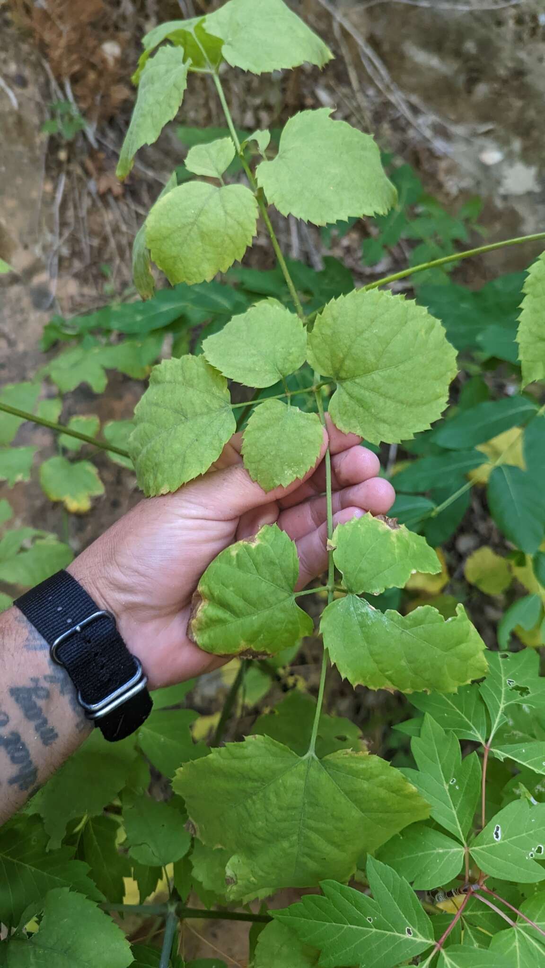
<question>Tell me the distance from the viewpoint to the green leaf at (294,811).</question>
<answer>9.7 inches.</answer>
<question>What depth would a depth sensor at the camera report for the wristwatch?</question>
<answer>12.6 inches.</answer>
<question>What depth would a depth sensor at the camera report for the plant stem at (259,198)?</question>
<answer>11.0 inches.</answer>
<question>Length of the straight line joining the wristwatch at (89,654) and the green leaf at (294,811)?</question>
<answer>4.7 inches.</answer>
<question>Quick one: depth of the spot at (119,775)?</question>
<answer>13.1 inches.</answer>
